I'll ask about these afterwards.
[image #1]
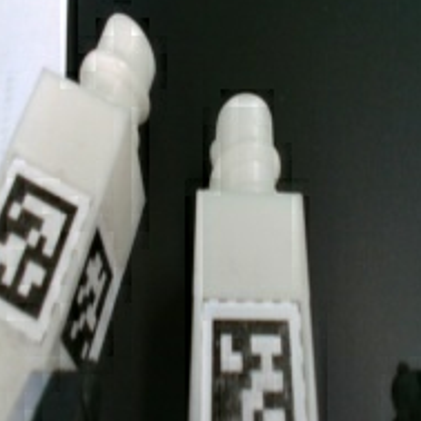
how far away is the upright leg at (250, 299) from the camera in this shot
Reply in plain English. It's roughly 9.1 centimeters from the lens.
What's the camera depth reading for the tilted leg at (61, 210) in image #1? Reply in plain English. Roughly 9.7 centimeters from the viewpoint.
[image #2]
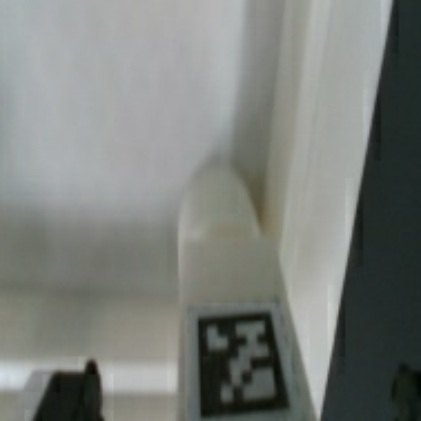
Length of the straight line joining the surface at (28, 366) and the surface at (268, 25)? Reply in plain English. Close to 10.5 centimeters.
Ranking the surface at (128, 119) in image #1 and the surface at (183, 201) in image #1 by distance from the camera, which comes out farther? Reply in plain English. The surface at (183, 201) in image #1 is the farther one.
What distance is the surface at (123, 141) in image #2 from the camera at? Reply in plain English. Close to 12.9 centimeters.
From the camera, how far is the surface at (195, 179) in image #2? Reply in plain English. Depth: 13.4 centimeters.
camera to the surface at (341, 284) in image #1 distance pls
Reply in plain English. It's 12.6 centimeters away.
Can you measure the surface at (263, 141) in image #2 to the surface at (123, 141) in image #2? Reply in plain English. Approximately 5.2 centimeters.
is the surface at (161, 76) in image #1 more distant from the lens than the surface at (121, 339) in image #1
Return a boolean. True
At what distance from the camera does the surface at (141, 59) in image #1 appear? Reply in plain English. Somewhere near 12.6 centimeters.
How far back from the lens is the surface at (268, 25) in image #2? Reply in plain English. Roughly 12.7 centimeters from the viewpoint.
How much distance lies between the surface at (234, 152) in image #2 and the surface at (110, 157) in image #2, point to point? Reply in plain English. Around 4.6 centimeters.
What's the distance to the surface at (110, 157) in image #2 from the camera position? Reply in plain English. Depth: 12.9 centimeters.
